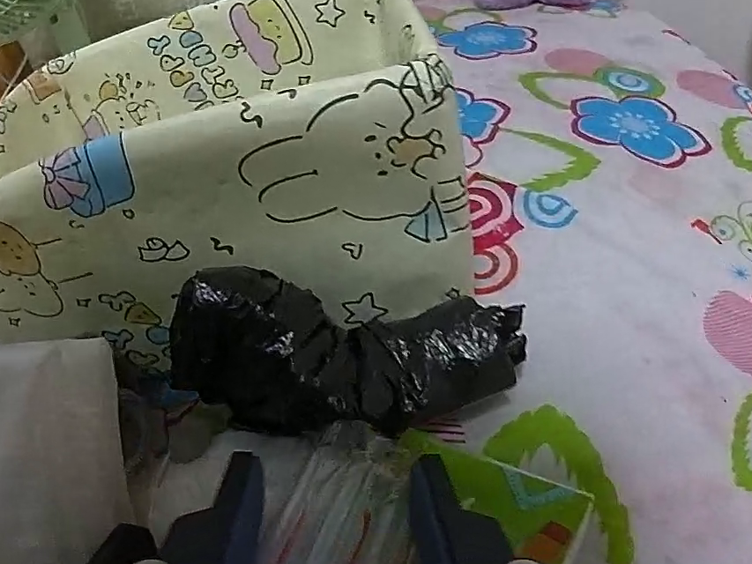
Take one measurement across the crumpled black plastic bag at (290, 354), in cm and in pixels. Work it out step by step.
True size ≈ 9.6 cm
Edge pixels: (169, 339), (515, 382)
Apparent size = √((515 − 169)² + (382 − 339)²) = 349 px
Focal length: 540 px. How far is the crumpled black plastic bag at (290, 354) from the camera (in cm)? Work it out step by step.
Distance from the camera = focal length × true size ÷ apparent size = 540 × 9.6 ÷ 349 = 14.9 cm
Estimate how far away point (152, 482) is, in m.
0.147
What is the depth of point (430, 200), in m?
0.139
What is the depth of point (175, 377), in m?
0.156
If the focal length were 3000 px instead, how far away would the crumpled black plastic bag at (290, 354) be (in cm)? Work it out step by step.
Distance from the camera = focal length × true size ÷ apparent size = 3000 × 9.6 ÷ 349 = 82.5 cm
